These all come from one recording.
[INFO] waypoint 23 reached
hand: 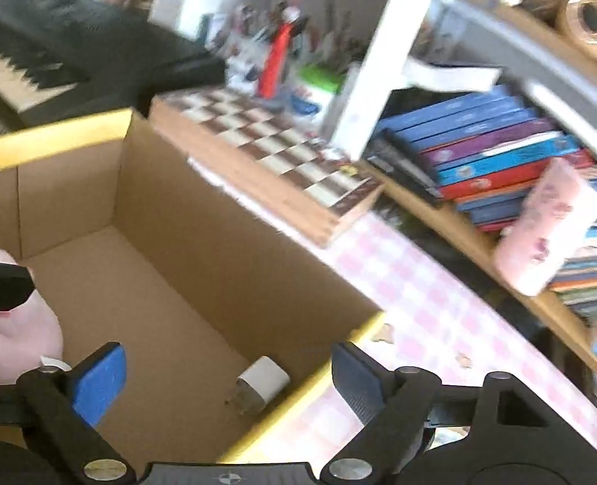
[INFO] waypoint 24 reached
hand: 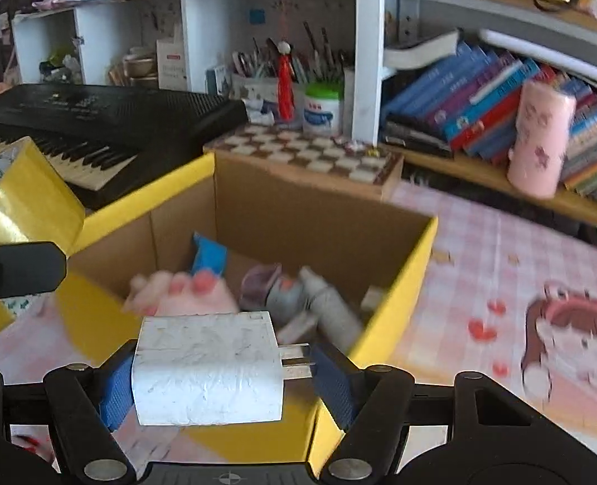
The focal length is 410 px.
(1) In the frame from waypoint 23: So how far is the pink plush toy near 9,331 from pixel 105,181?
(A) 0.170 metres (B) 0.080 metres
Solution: A
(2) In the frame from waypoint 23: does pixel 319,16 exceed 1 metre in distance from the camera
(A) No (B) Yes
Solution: A
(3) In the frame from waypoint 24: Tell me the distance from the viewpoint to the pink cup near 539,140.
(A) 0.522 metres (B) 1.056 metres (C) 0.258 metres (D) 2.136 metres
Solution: A
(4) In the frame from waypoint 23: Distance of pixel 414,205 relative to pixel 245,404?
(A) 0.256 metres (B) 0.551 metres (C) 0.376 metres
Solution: C
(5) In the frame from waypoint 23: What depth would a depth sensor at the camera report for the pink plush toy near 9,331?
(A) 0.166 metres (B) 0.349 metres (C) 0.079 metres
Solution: A
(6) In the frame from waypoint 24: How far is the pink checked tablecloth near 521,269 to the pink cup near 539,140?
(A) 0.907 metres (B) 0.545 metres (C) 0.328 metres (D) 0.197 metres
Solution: D
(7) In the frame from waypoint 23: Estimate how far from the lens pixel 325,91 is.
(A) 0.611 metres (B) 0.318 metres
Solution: A
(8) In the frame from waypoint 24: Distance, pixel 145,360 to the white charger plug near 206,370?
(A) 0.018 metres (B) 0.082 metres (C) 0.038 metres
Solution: A
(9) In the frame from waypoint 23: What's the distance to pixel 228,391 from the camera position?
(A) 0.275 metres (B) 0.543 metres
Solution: A
